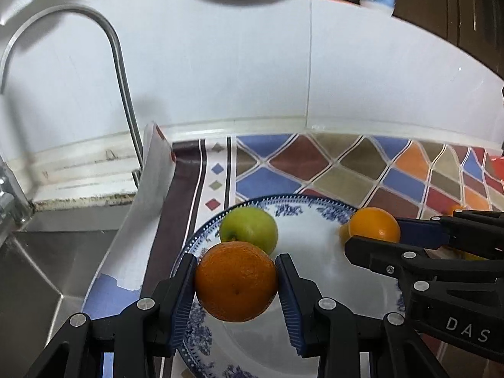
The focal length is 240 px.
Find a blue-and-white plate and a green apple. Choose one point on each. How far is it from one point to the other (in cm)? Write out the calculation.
Blue-and-white plate: pixel (250, 365), depth ≈ 13.0 cm
Green apple: pixel (248, 223), depth ≈ 18.2 cm
Difference across the image ≈ 9.3 cm
Depth difference = 18.2 − 13.0 = 5.2 cm
Total distance = √(difference across the image² + depth difference²) = √(9.3² + 5.2²) = 10.7 cm
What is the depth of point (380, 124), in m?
0.333
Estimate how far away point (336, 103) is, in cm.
31.5
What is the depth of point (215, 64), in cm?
27.5
